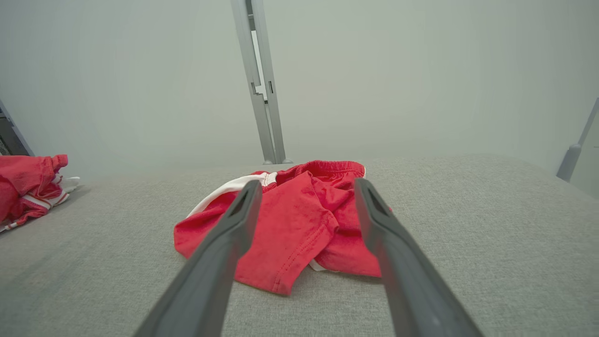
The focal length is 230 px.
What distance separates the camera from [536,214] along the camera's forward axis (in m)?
0.277

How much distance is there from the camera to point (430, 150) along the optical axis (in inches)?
28.56

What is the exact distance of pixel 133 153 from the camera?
844mm

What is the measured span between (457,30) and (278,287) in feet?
2.377

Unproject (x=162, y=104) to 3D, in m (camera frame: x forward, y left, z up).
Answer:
(0.750, 0.449, 0.207)

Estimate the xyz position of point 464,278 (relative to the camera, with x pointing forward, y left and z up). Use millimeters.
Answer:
(214, -156, -104)

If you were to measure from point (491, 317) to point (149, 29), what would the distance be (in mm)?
920

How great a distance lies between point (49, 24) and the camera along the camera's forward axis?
26.06 inches

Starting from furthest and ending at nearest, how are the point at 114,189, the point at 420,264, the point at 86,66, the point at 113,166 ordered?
1. the point at 113,166
2. the point at 86,66
3. the point at 114,189
4. the point at 420,264

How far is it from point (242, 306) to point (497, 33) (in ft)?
2.669

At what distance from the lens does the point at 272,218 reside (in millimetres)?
245

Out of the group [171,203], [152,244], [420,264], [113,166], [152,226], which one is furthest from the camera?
[113,166]

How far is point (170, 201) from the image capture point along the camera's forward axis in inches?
15.04

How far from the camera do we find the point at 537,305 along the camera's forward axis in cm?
18.4

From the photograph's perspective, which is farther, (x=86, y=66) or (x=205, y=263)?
(x=86, y=66)

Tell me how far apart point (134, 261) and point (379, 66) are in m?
0.678

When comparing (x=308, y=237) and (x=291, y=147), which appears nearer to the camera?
(x=308, y=237)

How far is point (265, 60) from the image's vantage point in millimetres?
663

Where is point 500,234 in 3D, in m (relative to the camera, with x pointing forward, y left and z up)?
(0.254, -0.227, -0.075)

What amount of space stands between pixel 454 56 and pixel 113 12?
963mm

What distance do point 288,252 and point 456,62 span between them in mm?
686

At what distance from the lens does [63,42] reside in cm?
68.5

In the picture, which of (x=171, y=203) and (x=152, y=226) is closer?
(x=152, y=226)
